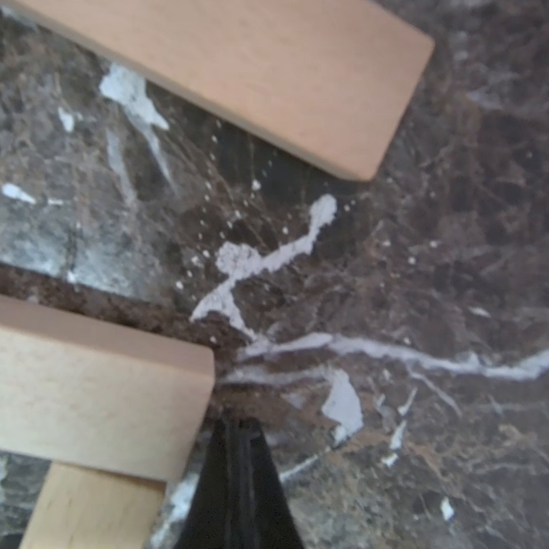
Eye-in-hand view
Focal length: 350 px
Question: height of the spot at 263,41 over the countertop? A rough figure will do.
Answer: about 15 millimetres

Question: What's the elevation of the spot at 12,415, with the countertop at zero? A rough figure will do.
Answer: about 16 millimetres

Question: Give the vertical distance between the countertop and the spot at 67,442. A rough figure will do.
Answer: about 15 millimetres

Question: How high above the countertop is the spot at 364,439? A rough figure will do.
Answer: about 0 millimetres

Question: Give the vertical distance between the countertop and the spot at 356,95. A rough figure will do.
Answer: about 15 millimetres

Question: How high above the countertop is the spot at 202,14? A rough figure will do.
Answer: about 15 millimetres

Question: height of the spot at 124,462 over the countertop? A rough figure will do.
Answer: about 15 millimetres

